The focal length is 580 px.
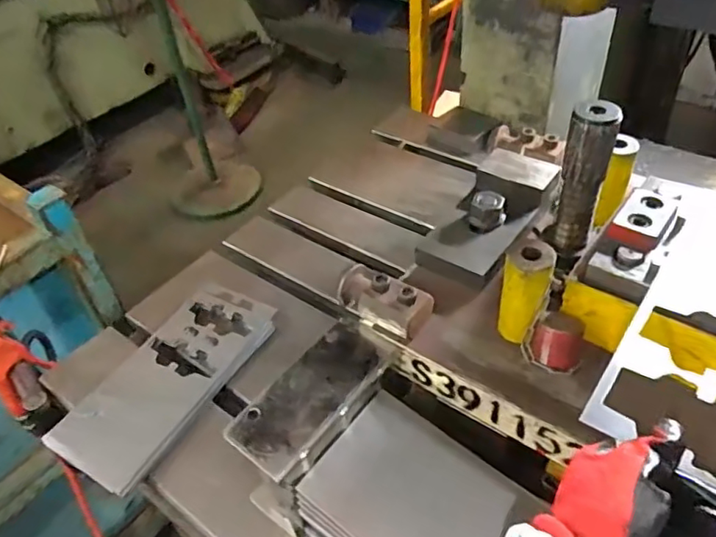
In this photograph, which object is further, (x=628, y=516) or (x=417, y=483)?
(x=417, y=483)

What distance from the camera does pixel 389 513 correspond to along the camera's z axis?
497 mm

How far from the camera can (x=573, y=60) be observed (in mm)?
992

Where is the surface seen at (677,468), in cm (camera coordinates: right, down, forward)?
(19.5, 12.2, 35.2)

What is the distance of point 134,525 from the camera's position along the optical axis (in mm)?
1397

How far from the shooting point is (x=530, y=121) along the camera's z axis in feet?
3.308

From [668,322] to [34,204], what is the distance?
0.840 m

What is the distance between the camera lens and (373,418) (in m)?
0.518

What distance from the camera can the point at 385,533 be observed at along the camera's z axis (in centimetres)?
49.4

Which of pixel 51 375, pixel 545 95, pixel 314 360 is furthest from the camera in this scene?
pixel 545 95

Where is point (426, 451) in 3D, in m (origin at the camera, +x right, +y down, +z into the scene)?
(0.060, 0.160, 0.506)

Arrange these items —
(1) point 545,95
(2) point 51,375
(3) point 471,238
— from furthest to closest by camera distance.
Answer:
(1) point 545,95 → (2) point 51,375 → (3) point 471,238

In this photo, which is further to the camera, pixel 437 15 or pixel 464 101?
pixel 437 15

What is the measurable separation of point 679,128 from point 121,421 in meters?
2.362

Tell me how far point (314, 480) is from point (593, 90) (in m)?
0.994

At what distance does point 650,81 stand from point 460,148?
1229 millimetres

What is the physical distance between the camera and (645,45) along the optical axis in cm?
176.2

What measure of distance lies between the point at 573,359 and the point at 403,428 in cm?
16.2

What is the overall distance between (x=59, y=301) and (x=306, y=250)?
0.490 meters

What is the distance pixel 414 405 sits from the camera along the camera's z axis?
66.1 centimetres

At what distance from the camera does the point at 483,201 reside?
2.033ft

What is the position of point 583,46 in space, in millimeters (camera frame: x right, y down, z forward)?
(390, -384, 1001)

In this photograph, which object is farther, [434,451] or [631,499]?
[434,451]
